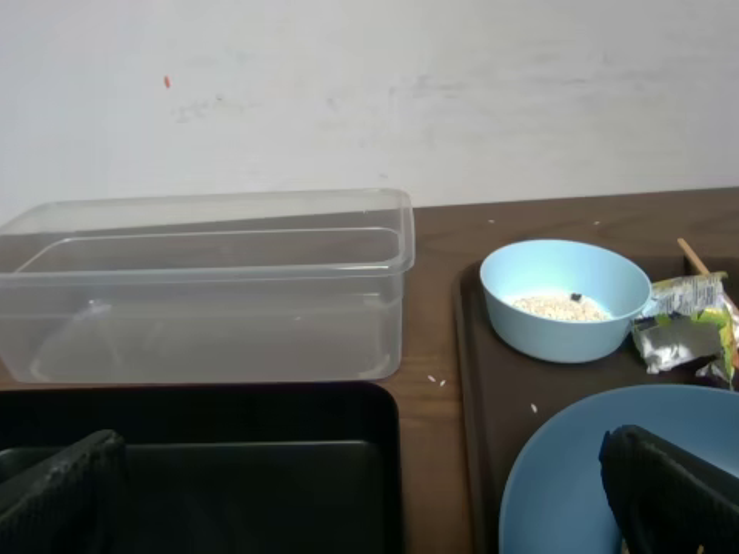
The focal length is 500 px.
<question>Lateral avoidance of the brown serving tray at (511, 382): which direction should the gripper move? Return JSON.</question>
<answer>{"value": "left"}</answer>
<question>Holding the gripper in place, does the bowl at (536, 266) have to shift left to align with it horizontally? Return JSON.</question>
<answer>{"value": true}</answer>
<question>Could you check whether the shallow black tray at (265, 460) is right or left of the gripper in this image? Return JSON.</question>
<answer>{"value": "left"}</answer>
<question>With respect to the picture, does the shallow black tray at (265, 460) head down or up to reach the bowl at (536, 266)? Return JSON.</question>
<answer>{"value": "up"}</answer>
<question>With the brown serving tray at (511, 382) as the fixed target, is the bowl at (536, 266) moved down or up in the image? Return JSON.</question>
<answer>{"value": "down"}</answer>
